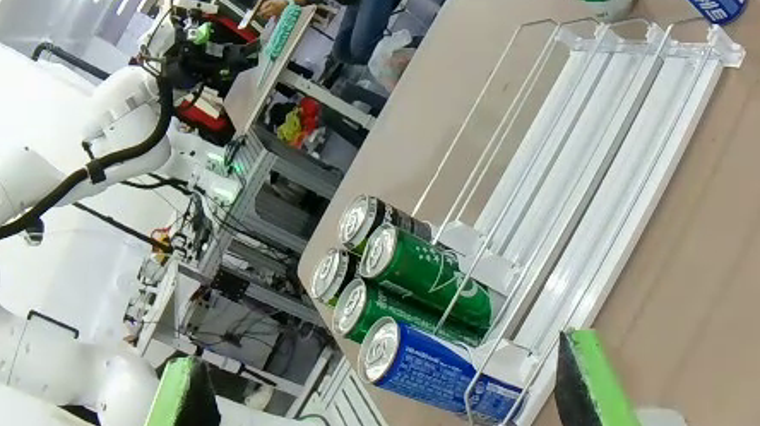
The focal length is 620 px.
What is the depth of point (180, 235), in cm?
272.6
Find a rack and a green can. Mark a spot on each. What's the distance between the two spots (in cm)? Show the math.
Rack: pixel (550, 238), depth ~ 55.7 cm
Green can: pixel (408, 266), depth ~ 50.6 cm
Offset in the image plane ~ 13.0 cm
Depth offset = 55.7 - 50.6 = 5.1 cm
Total distance = sqrt(offset in the image plane**2 + depth offset**2) = sqrt(13.0**2 + 5.1**2) = 14.0 cm
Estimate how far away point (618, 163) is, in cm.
52.7
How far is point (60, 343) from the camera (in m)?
0.815
